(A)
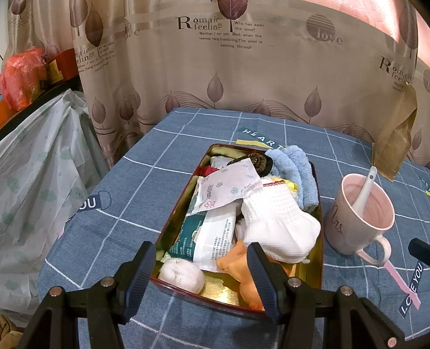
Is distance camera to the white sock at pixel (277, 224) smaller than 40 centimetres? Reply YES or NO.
YES
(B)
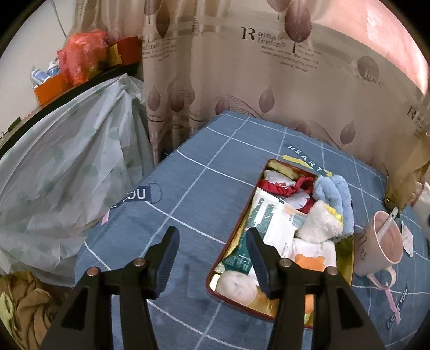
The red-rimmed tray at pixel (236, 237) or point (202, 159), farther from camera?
point (202, 159)
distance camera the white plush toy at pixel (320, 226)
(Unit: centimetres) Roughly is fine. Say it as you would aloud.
eighteen centimetres
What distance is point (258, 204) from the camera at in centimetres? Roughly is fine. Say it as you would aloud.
twenty-two centimetres
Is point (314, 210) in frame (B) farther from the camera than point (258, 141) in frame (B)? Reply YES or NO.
NO
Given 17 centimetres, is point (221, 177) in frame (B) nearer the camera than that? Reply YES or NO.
NO
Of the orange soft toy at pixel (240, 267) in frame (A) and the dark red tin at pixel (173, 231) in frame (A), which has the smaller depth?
the orange soft toy
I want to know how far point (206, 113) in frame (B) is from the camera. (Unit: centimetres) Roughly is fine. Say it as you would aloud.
fifty-five centimetres
